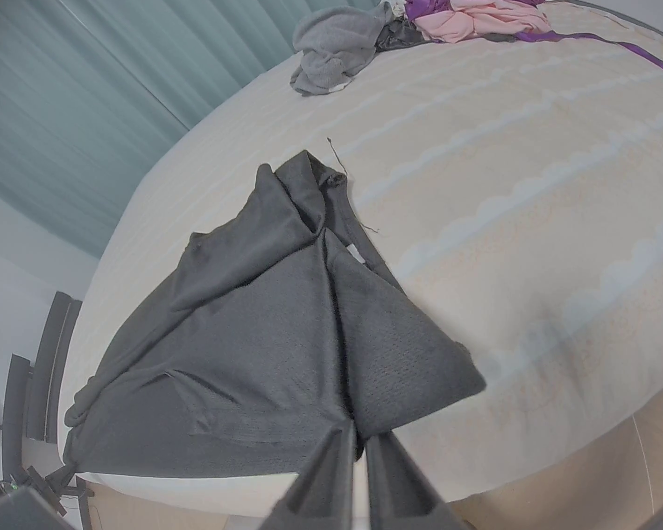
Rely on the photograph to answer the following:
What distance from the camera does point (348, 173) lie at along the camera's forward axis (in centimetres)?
21.5

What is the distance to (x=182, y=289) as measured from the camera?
0.219 m

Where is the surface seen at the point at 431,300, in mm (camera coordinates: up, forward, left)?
(-18, 121, -53)

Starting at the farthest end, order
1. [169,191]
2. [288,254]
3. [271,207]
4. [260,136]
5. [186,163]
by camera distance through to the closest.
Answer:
[186,163]
[169,191]
[260,136]
[271,207]
[288,254]

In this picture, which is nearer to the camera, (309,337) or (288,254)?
(309,337)

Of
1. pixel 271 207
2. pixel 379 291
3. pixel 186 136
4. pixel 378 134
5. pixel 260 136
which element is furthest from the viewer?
pixel 186 136

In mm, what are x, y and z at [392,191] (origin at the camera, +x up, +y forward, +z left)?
(56, 178, -45)

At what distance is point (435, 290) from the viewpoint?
4.83 inches

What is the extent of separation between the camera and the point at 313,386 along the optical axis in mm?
113

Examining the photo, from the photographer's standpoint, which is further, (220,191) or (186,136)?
(186,136)

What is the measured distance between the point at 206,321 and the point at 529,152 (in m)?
0.294

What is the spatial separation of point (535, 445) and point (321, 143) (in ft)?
1.027

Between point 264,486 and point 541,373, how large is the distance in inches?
6.46

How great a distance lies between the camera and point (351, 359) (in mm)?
108

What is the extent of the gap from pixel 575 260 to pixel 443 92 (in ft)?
0.759

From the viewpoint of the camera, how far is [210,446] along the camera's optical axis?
0.134 meters

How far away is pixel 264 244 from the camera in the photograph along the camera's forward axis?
17.9 cm

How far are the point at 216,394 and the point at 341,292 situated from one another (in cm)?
11.3

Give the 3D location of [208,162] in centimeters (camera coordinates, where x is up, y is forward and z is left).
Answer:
(21.9, 47.1, 25.9)

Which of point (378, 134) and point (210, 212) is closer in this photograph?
point (378, 134)

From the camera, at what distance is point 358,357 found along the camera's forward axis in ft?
0.346

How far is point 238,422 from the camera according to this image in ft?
0.424

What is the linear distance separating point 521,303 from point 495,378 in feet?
0.128
